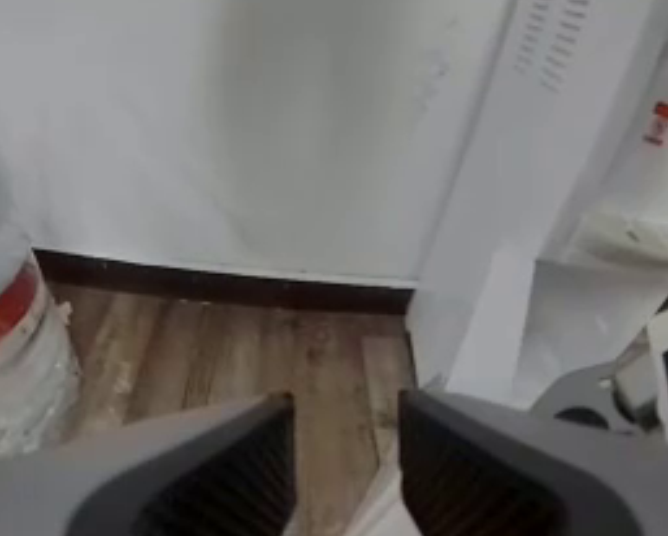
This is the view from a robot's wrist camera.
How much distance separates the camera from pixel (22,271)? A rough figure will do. 43 cm
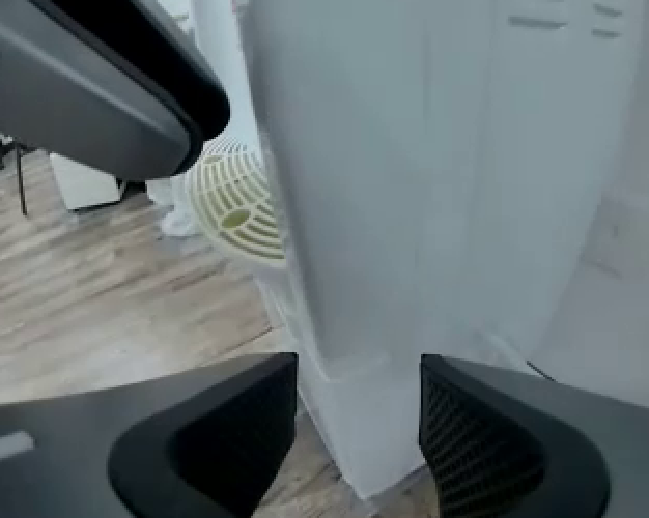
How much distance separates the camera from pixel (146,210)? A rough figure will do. 115 cm
